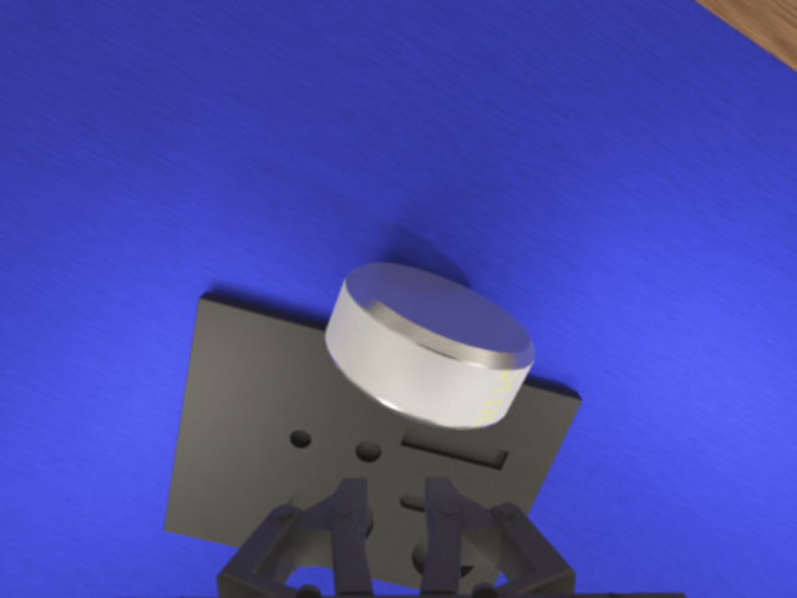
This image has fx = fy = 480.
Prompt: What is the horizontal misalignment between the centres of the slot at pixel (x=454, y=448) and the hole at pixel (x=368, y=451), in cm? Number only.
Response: 4.8

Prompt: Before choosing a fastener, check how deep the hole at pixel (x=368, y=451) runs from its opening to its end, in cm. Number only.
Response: 0.6

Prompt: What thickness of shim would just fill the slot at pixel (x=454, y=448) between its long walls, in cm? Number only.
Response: 1.3

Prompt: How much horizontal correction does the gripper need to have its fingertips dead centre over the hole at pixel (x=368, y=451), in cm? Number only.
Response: 7.0

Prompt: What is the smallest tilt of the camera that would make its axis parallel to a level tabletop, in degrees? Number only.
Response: 70

